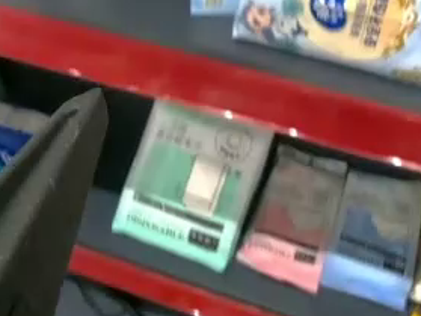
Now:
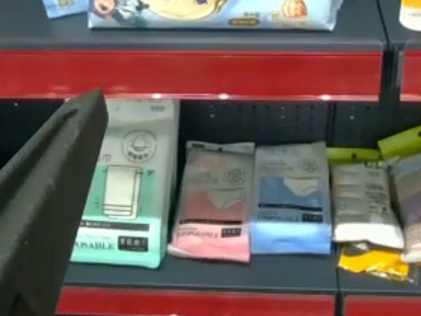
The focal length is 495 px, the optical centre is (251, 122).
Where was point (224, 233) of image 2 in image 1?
[297, 256]
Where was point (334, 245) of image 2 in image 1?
[409, 302]
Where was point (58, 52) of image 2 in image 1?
[195, 58]
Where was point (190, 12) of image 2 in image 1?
[352, 52]
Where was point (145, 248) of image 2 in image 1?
[214, 249]
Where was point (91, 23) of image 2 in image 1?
[236, 32]
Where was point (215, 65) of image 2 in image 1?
[363, 117]
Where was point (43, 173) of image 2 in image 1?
on the gripper
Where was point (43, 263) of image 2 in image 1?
on the gripper
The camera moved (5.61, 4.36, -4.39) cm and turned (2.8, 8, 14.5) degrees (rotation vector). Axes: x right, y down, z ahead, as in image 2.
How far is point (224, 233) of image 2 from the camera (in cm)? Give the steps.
Same point in image 1: (297, 256)
Lens distortion: small
With the camera's turn undone = (297, 256) rotated by (-2.8, -8, -14.5) degrees = (264, 274)
Disparity in y = 274 - 233 = 41 px
Pixels from centre = 274 - 122 = 152 px
Depth = (focal length * move down - pixels from centre * move ahead) / disparity = (495 * 4.36 - 152 * (-4.39)) / 41 = (2158.2 - (-667.28)) / 41 = 2825.48 / 41 = 68.9 cm
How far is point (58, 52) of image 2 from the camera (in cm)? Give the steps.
Same point in image 1: (195, 58)
Lens distortion: small
With the camera's turn undone = (195, 58) rotated by (-2.8, -8, -14.5) degrees = (113, 106)
Disparity in x = 113 - 58 = 55 px
Pixels from centre = 113 - 251 = -138 px
Depth = (focal length * move right - pixels from centre * move ahead) / disparity = (495 * 5.61 - (-138) * (-4.39)) / 55 = (2776.95 - 605.82) / 55 = 2171.13 / 55 = 39.5 cm
